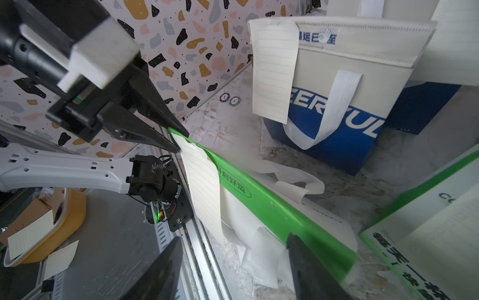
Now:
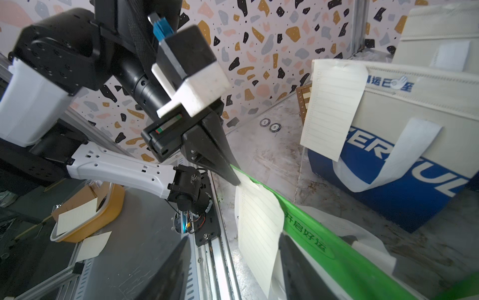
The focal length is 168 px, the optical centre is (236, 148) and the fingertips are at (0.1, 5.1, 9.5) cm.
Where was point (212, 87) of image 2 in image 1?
[114, 51]
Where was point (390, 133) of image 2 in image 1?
[325, 88]
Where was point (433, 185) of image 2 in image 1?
[362, 130]
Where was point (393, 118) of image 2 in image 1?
[325, 72]
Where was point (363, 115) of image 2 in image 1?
[301, 74]
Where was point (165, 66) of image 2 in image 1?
[40, 30]
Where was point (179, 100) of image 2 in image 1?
[78, 71]
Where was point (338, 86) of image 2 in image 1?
[276, 47]
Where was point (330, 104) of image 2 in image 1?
[271, 67]
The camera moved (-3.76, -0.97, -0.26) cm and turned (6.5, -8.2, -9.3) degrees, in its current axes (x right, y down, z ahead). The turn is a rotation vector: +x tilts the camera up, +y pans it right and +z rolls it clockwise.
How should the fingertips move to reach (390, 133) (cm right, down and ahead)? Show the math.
Same point in image 1: (325, 88)
Lens distortion: small
Corrected for the turn = (325, 88) rotated by (-6.5, 8.2, 9.3) degrees = (363, 122)
Parallax in x = 363 - 390 = -27 px
Pixels from centre = 363 - 236 = 127 px
Depth = (focal length × move right - pixels from centre × move ahead) / parallax = (168 × (-3.76) - 127 × (-0.26)) / (-27) = (-631.68 - (-33.02)) / (-27) = -598.66 / (-27) = 22.2 cm
Right of the camera ≈ 20.5 cm
Down from the camera ≈ -1.9 cm
From the fingertips = (right, down, depth) - fingertips = (20.5, -1.9, 22.2) - (0.1, 5.1, 9.5) = (20.4, -7.0, 12.7) cm
Would the fingertips close on that exact spot? no
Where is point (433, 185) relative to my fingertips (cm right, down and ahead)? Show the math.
Same point in image 1: (362, 130)
Lens distortion: small
Corrected for the turn = (362, 130) rotated by (-6.5, 8.2, 9.3) degrees = (404, 173)
Parallax in x = 404 - 433 = -29 px
Pixels from centre = 404 - 236 = 168 px
Depth = (focal length × move right - pixels from centre × move ahead) / parallax = (168 × (-3.76) - 168 × (-0.26)) / (-29) = (-631.68 - (-43.68)) / (-29) = -588 / (-29) = 20.3 cm
Right of the camera ≈ 24.0 cm
Down from the camera ≈ 4.2 cm
From the fingertips = (right, down, depth) - fingertips = (24.0, 4.2, 20.3) - (0.1, 5.1, 9.5) = (23.9, -0.9, 10.8) cm
Would the fingertips close on that exact spot? no
